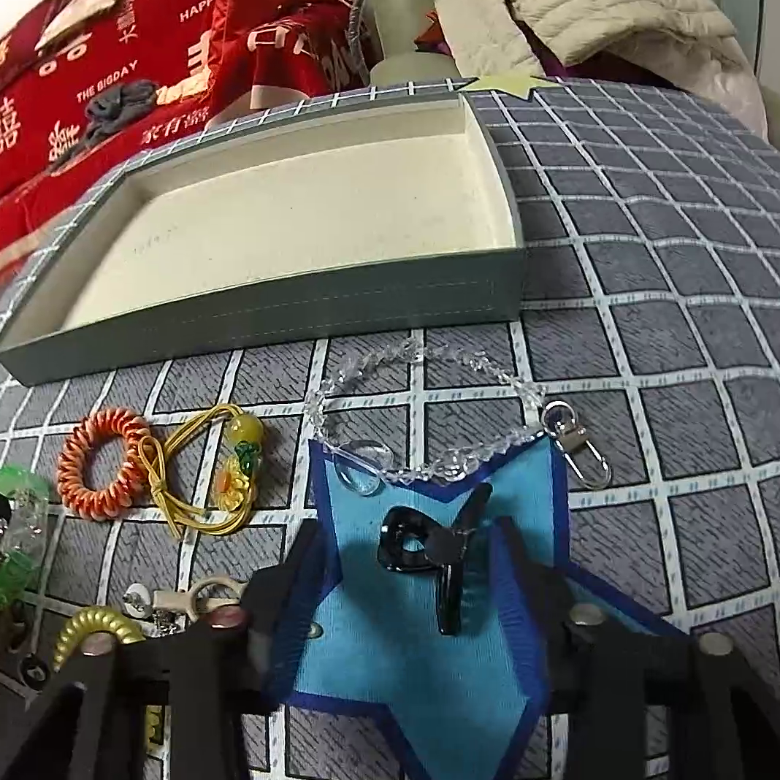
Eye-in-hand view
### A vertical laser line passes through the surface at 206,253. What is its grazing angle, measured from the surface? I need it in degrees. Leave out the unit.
89

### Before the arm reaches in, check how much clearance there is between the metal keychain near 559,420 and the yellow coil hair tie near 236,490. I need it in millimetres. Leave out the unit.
95

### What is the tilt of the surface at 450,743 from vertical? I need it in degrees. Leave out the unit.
89

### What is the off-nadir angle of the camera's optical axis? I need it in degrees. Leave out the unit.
38

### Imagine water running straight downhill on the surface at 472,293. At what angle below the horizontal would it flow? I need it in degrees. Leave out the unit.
90

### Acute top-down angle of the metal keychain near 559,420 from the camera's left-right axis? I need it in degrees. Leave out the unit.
71

